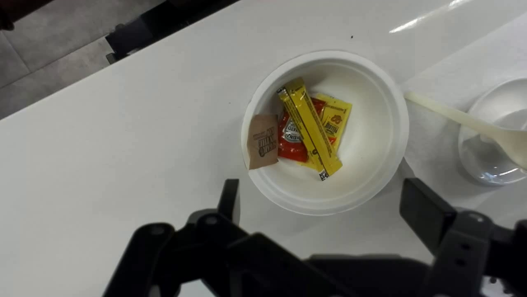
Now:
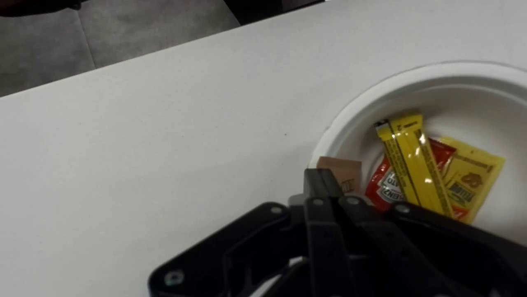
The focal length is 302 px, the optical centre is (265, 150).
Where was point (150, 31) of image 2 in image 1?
[75, 19]
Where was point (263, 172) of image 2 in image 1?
[213, 139]
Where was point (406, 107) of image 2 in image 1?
[292, 80]
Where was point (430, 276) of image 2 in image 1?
on the gripper
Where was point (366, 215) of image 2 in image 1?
on the gripper
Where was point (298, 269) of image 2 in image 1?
on the gripper
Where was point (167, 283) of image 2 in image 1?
on the gripper
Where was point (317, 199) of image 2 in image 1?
on the gripper
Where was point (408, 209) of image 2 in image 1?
on the gripper
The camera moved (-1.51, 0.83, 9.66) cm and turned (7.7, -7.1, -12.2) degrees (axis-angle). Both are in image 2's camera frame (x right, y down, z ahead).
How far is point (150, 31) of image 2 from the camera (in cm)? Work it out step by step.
In image 1: (75, 19)
Lens distortion: small
Without the rotation = (75, 19) rotated by (-7.7, 7.1, 12.2) degrees = (155, 42)
Disparity in y = 42 - 31 = 11 px
Pixels from centre = 42 - 150 = -108 px
Depth = (focal length * move down - pixels from centre * move ahead) / disparity = (302 * 0.83 - (-108) * 9.66) / 11 = (250.66 - (-1043.28)) / 11 = 1293.94 / 11 = 117.6 cm
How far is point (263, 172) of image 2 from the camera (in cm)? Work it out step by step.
In image 1: (213, 139)
Lens distortion: small
Without the rotation = (213, 139) rotated by (-7.7, 7.1, 12.2) degrees = (250, 173)
Disparity in x = 250 - 263 = -13 px
Pixels from centre = 250 - 265 = -15 px
Depth = (focal length * move right - pixels from centre * move ahead) / disparity = (302 * (-1.51) - (-15) * 9.66) / (-13) = (-456.02 - (-144.9)) / (-13) = -311.12 / (-13) = 23.9 cm
